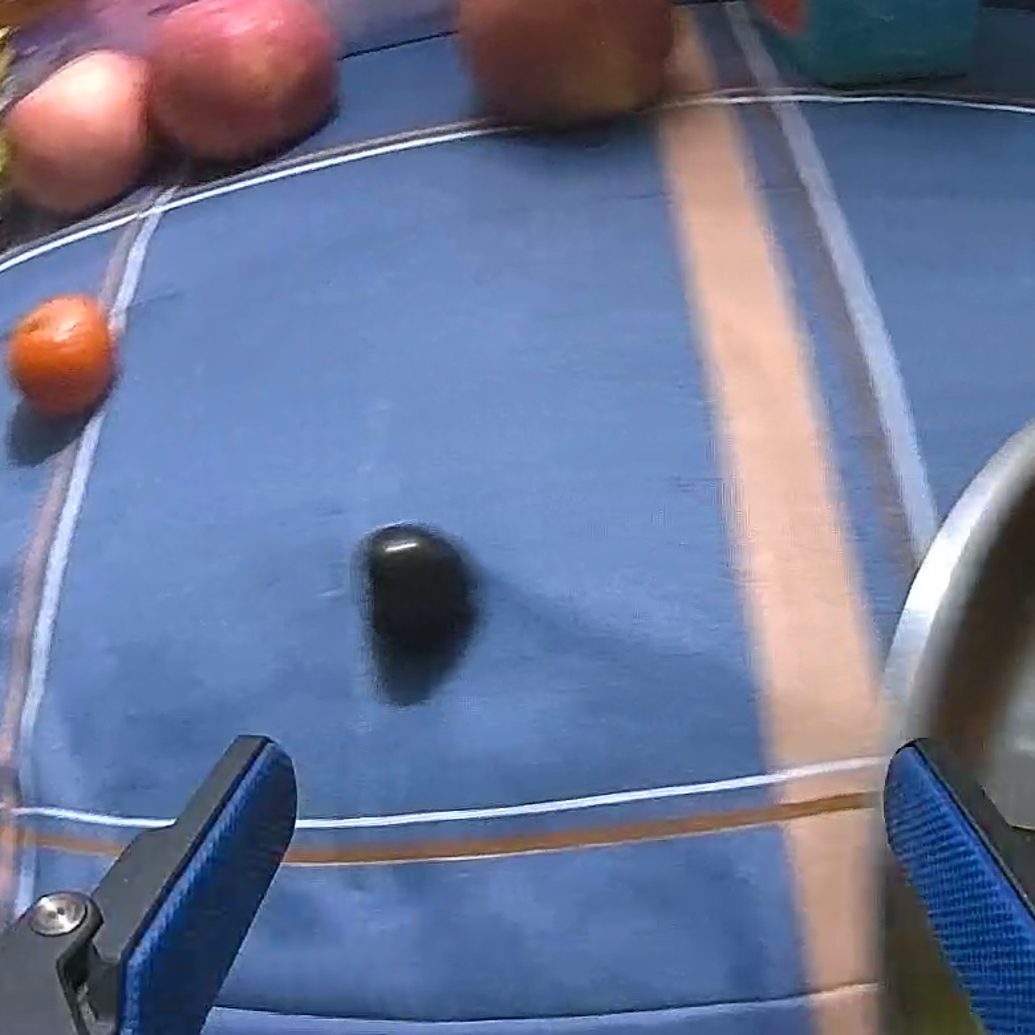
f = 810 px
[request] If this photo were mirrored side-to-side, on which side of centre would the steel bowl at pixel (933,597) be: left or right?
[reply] left
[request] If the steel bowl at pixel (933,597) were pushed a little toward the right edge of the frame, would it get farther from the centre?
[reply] yes
